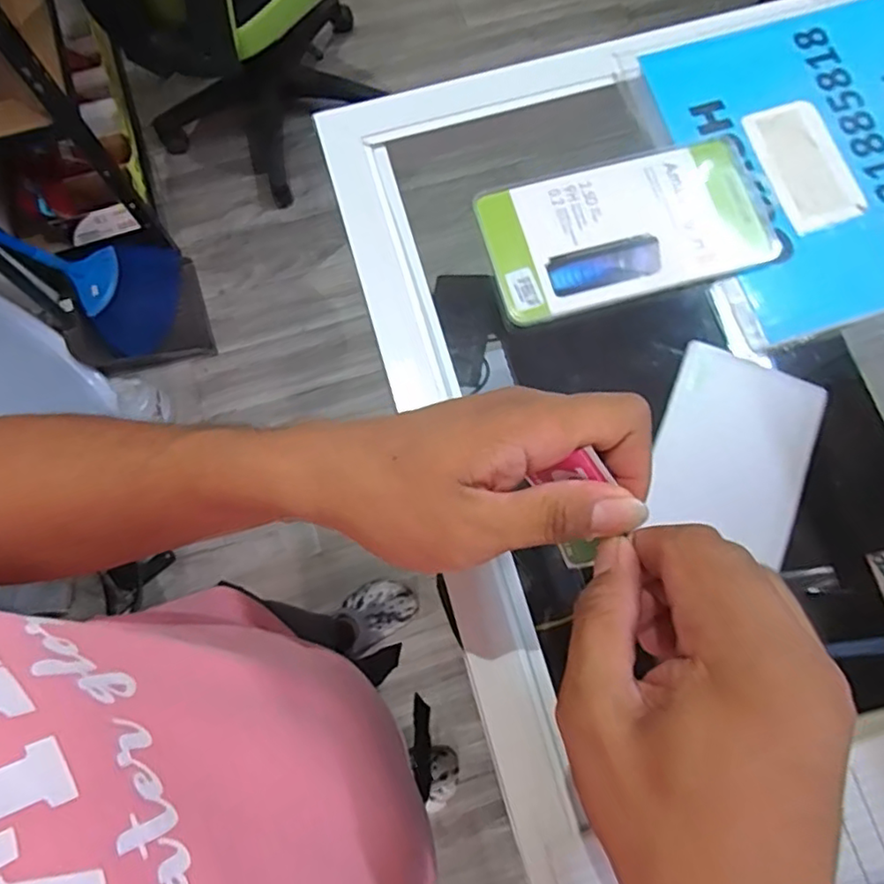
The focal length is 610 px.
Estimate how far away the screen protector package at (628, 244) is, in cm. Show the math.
Edge pixels: (490, 265), (758, 196)
True size ≈ 16.8 cm
Apparent size = √((758 − 490)² + (265 − 196)²) = 277 px
Depth = focal length × true size / apparent size = 610 × 16.8 / 277 = 37.0 cm
